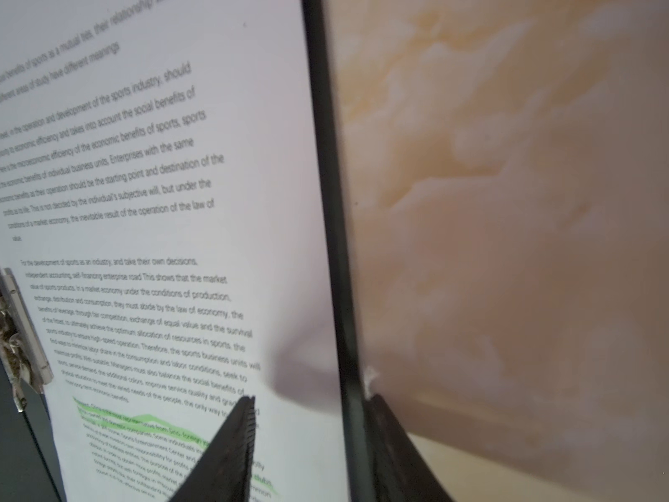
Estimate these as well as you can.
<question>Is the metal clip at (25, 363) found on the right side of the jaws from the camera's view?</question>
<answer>Nope.</answer>
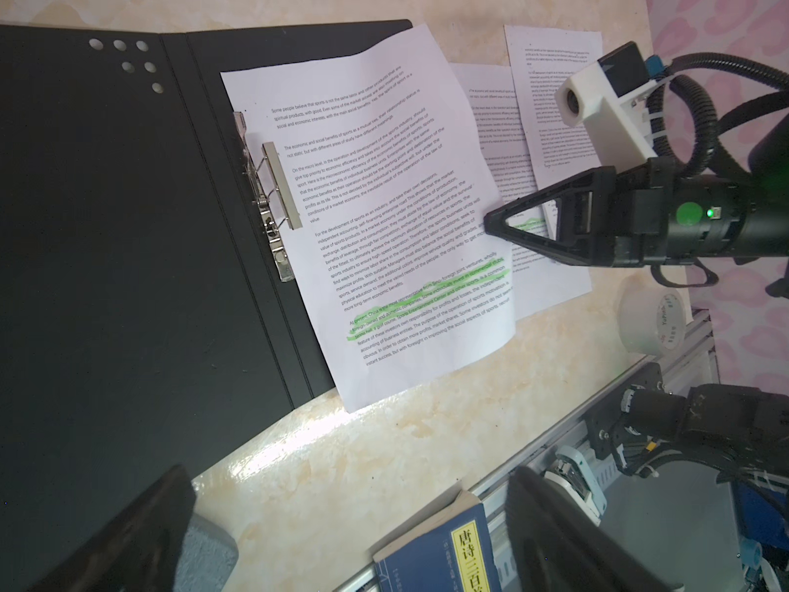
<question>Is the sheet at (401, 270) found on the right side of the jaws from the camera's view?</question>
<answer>Yep.</answer>
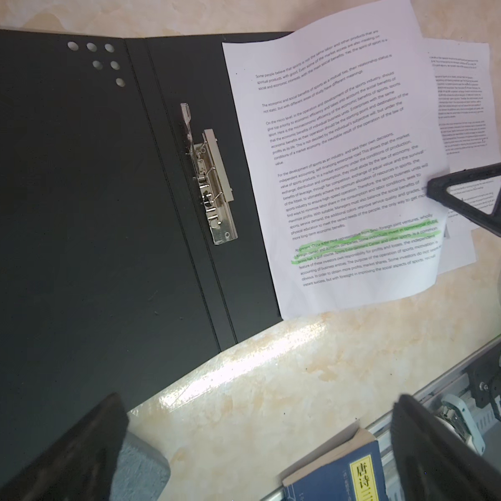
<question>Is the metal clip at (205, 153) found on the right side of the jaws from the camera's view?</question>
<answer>Nope.</answer>
